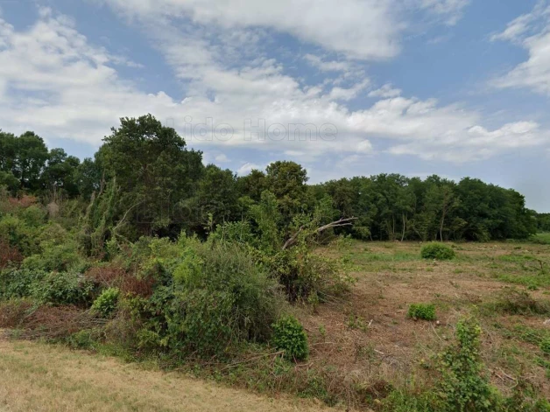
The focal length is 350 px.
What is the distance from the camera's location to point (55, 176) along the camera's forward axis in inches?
1662

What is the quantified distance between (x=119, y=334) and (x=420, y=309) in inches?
261

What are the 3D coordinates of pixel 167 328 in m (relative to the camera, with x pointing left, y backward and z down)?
(1.88, -6.04, 2.14)

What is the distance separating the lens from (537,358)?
6.44m

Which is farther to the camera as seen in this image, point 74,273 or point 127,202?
point 127,202

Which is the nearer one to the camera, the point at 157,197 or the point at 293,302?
the point at 293,302

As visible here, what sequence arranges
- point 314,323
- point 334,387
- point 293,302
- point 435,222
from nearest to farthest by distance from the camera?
1. point 334,387
2. point 314,323
3. point 293,302
4. point 435,222

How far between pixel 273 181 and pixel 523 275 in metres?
22.3

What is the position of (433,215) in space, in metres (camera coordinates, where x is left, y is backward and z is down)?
(-19.00, -44.19, 1.18)

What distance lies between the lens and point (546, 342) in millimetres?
6997

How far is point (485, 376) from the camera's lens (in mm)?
4481

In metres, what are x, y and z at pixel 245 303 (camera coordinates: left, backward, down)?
(0.52, -6.03, 1.68)

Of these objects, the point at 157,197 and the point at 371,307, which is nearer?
the point at 371,307

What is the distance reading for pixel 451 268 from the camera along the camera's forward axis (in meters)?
17.8

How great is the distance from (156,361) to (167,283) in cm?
147

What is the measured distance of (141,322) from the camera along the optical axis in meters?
6.13

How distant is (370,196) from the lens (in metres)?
45.7

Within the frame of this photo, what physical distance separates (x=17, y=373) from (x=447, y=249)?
77.0ft

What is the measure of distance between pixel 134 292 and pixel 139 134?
21562 mm

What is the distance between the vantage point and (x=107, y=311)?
6.89 metres

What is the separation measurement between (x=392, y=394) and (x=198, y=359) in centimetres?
290

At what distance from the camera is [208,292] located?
577 cm

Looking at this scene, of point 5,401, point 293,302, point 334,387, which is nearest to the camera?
point 5,401
